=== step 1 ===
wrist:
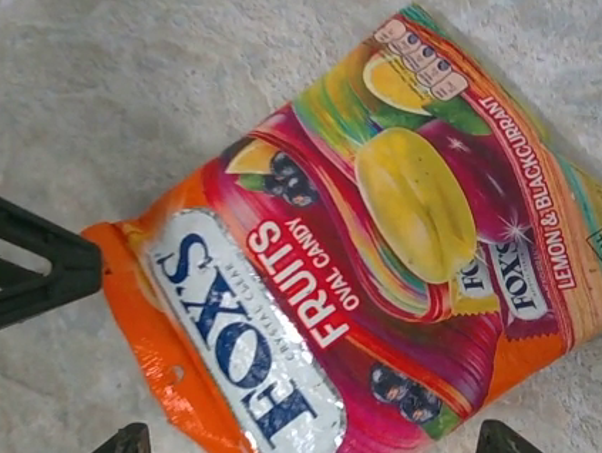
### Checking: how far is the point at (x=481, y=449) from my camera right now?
3.6 inches

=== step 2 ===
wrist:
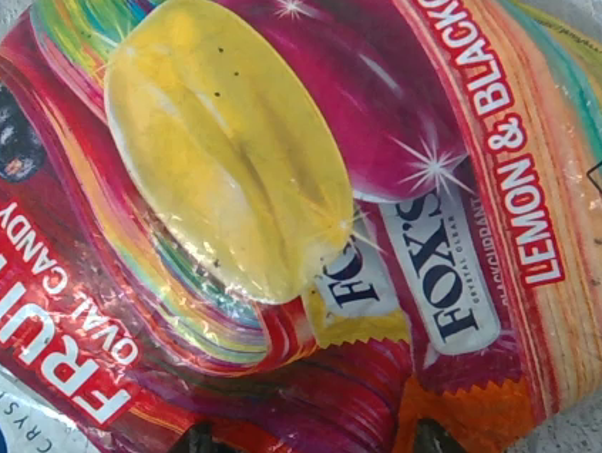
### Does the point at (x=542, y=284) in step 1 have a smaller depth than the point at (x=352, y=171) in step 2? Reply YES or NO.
NO

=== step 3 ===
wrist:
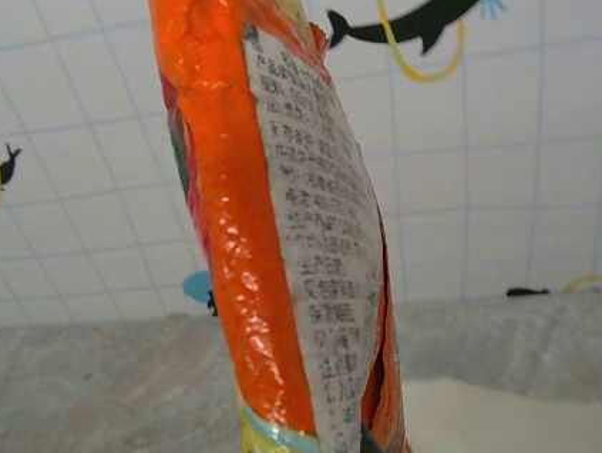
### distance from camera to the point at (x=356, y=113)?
22.6 inches

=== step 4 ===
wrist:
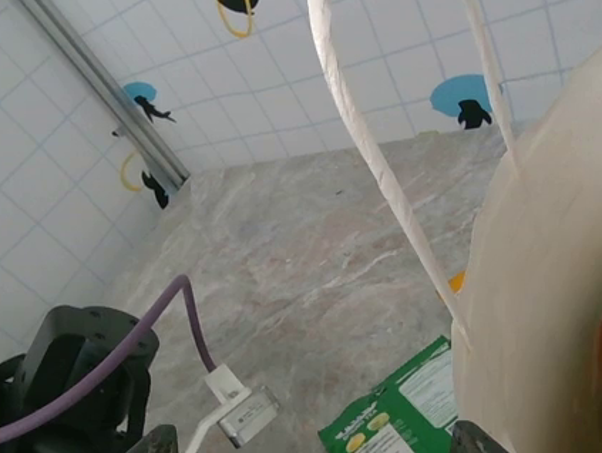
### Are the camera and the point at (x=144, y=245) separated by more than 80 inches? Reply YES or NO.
NO

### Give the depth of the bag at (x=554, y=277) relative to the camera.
8.4 inches

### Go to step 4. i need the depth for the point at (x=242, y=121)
34.7 inches

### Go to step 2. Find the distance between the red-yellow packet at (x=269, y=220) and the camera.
3.4 inches

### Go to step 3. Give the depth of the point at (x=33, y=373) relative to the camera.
28.1 inches

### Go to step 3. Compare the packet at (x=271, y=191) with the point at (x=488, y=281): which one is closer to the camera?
the packet at (x=271, y=191)

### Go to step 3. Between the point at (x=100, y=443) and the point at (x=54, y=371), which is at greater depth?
the point at (x=54, y=371)

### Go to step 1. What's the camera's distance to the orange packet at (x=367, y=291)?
6.9 inches

